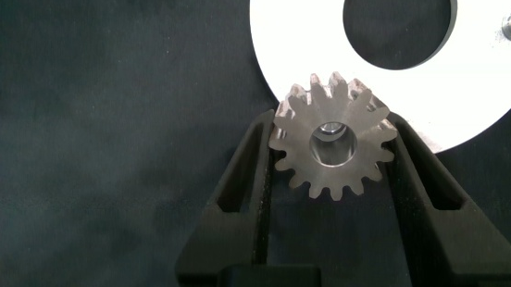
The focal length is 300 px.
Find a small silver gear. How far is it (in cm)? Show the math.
Pixel: (334, 159)
Edge pixels: (277, 111), (382, 161)
Size in pixels = √((382 − 277)² + (161 − 111)²) = 116 px
True size ≈ 3.9 cm
Distance from the camera = focal length × true size ÷ size in pixels = 300 × 3.9 ÷ 116 = 10.1 cm
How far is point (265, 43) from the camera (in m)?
0.138
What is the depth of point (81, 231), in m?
0.182
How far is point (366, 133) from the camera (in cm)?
9.8
